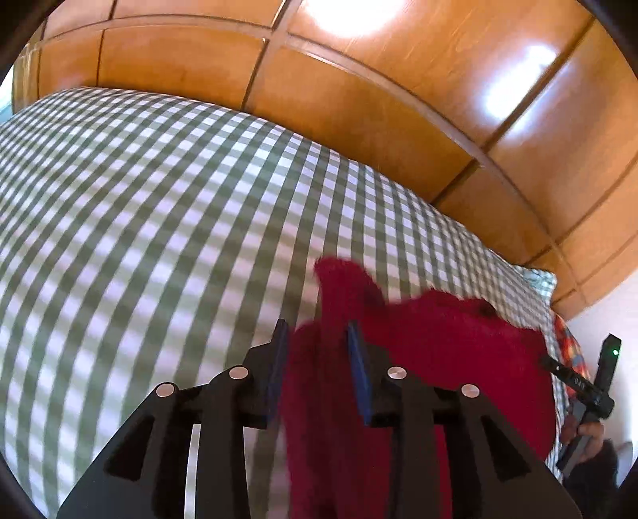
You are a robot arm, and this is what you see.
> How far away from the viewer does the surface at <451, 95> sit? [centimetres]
27.6 cm
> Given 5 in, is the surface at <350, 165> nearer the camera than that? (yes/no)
no
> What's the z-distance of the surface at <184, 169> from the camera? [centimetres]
20.1 cm
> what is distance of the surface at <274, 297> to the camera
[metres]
0.177 m
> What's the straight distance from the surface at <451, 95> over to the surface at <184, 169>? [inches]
15.4 in
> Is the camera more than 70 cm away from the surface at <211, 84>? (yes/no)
no
